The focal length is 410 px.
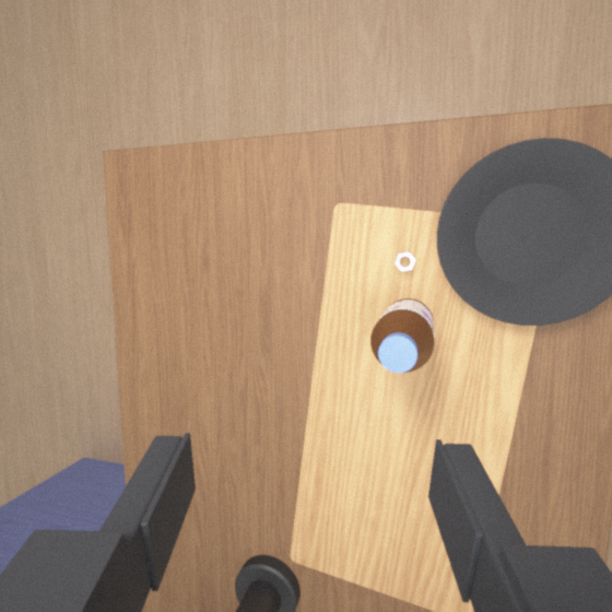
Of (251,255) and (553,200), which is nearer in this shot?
(553,200)

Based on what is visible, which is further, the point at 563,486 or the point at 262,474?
the point at 262,474

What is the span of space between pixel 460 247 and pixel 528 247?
0.216 feet

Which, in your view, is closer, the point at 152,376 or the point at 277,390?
the point at 277,390

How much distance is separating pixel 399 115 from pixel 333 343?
0.968 meters

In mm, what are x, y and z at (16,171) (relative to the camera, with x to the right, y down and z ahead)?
(-1173, -548, 1658)

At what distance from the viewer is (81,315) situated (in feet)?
5.436

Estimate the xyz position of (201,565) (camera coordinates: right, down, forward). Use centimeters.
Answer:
(-15.4, 38.2, 60.2)

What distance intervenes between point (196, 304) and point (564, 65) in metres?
1.166

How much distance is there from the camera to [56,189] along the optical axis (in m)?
1.612

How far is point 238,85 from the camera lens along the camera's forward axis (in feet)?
4.394

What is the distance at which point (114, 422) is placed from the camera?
66.12 inches

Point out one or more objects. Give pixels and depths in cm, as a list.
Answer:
- nut (403, 268): 45.1 cm
- bottle (403, 336): 32.6 cm
- plate (530, 232): 41.5 cm

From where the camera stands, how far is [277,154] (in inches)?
19.20

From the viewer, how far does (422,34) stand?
116.2 centimetres

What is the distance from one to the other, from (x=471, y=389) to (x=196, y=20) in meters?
1.479

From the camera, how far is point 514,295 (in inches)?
16.65

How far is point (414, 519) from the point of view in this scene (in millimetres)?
495
